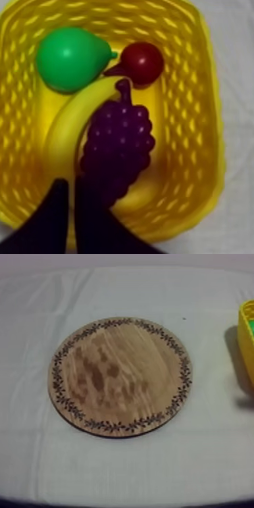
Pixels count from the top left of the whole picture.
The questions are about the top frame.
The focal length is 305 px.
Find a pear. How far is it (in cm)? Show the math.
Location: (70, 57)
Edges: (44, 81), (95, 36)
Apparent span = sqrt((95 - 44)**2 + (81 - 36)**2) = 68 px
Real span ~ 6.8 cm
Distance = focal length * real span / apparent span = 305 * 6.8 / 68 = 30.5 cm
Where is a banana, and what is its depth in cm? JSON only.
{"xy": [70, 124], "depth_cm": 29.0}
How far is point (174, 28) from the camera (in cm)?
27.8
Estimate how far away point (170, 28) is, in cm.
28.2
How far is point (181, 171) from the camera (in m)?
0.276
